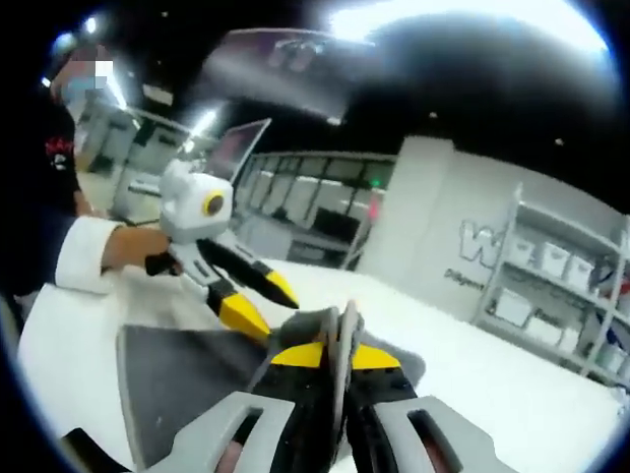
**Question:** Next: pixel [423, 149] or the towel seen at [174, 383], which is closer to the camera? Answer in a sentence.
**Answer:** Comparing pixel [423, 149] and the towel seen at [174, 383], the smaller distance from the camera belongs to the towel seen at [174, 383].

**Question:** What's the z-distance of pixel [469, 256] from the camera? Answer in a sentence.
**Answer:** The depth at pixel [469, 256] is 2.03 m.

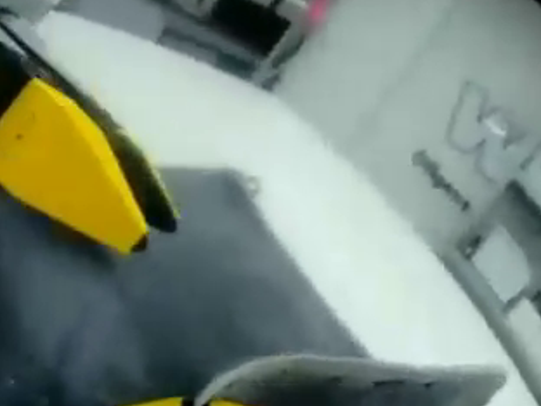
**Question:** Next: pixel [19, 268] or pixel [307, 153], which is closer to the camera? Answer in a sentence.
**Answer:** Comparing pixel [19, 268] and pixel [307, 153], the smaller distance from the camera belongs to pixel [19, 268].

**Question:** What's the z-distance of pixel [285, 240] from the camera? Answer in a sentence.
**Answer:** The depth at pixel [285, 240] is 0.33 m.

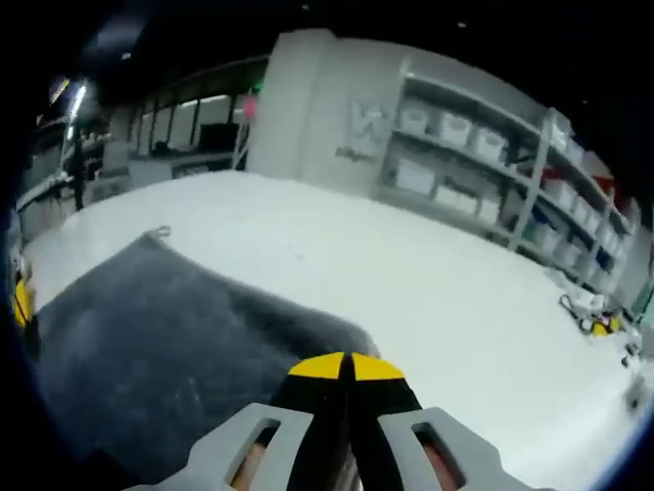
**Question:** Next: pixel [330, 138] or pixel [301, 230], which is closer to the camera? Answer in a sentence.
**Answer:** Comparing pixel [330, 138] and pixel [301, 230], the smaller distance from the camera belongs to pixel [301, 230].

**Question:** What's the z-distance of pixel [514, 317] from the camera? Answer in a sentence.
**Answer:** The depth at pixel [514, 317] is 0.28 m.

